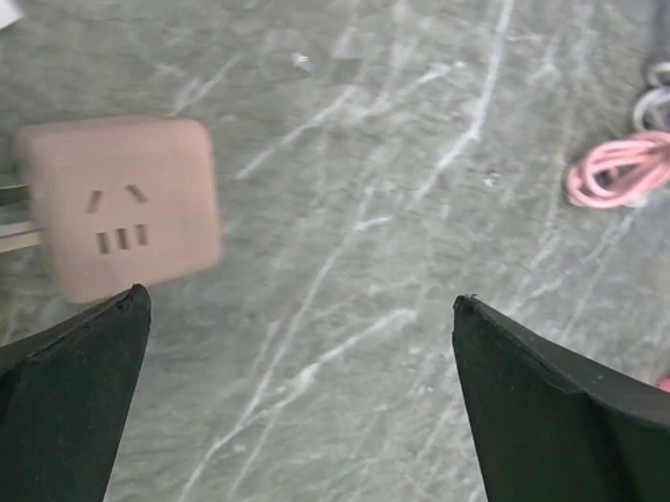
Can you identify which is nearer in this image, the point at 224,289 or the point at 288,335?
the point at 224,289

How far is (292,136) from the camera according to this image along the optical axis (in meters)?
0.270

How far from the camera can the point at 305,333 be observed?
31.0 cm

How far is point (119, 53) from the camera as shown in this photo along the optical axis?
211mm

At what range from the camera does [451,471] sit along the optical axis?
44.5 centimetres

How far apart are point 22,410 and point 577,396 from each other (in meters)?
0.090

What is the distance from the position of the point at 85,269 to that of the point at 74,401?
7.6cm

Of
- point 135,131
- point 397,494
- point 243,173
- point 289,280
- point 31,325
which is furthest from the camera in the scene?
point 397,494

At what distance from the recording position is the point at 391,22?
0.289m

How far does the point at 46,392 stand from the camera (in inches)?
3.74

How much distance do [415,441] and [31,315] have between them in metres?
0.289

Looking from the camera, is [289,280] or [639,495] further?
[289,280]

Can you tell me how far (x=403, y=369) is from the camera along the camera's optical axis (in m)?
0.372

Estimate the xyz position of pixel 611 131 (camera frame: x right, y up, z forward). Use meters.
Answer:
(0.240, 0.104, 0.462)

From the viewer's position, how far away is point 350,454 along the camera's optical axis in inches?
14.20

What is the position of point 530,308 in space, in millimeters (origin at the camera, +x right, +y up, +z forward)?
(166, -49, 453)

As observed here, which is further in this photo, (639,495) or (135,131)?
(135,131)

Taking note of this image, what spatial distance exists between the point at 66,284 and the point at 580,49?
0.396 m

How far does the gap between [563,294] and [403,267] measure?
0.706ft

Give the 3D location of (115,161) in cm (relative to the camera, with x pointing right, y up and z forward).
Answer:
(-7.1, 2.9, 16.9)

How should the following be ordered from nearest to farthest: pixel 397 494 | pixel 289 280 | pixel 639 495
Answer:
pixel 639 495
pixel 289 280
pixel 397 494

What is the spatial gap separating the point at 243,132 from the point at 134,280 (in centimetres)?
10.2

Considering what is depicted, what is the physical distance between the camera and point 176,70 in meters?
0.227
